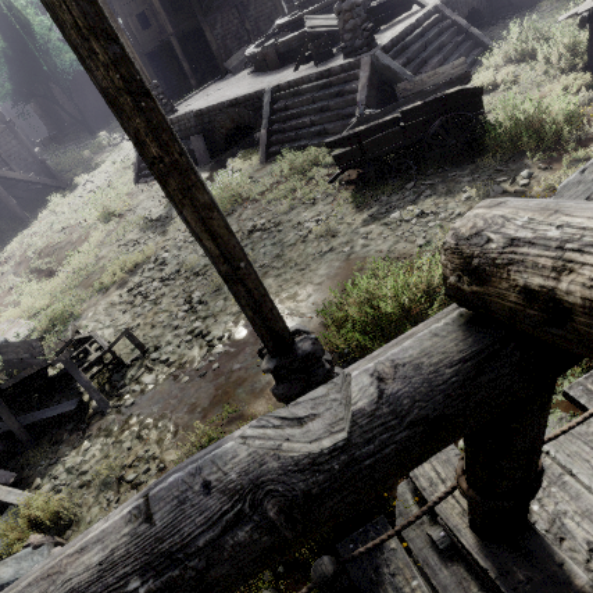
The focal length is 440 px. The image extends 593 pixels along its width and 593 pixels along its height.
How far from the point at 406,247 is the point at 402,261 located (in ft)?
1.35

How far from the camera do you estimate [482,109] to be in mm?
8757

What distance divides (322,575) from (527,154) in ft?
26.1

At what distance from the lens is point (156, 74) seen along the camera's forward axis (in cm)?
3702

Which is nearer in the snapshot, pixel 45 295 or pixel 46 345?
pixel 46 345

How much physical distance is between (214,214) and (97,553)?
257cm

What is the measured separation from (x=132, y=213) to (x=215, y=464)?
16188mm

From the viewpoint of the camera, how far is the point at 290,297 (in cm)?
757

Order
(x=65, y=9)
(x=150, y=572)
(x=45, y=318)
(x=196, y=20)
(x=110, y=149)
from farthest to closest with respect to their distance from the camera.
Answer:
(x=196, y=20) → (x=110, y=149) → (x=45, y=318) → (x=65, y=9) → (x=150, y=572)

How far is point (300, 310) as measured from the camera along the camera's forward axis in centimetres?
714

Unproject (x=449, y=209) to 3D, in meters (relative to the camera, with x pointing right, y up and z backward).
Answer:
(2.64, 1.46, -7.69)

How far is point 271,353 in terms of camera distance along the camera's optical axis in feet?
14.0

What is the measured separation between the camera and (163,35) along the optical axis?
1343 inches

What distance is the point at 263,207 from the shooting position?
11516 mm

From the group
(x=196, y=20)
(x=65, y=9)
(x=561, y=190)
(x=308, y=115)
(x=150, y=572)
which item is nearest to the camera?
(x=150, y=572)

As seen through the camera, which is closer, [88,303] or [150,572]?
[150,572]

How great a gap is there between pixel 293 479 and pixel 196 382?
552cm

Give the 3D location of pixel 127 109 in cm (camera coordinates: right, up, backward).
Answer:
(-108, 119, -316)

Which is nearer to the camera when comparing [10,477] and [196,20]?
[10,477]

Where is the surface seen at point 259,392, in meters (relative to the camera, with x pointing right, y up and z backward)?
(-0.50, -1.33, -5.98)

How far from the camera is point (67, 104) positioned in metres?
44.1

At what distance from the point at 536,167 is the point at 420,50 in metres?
6.91

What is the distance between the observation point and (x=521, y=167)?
7774mm
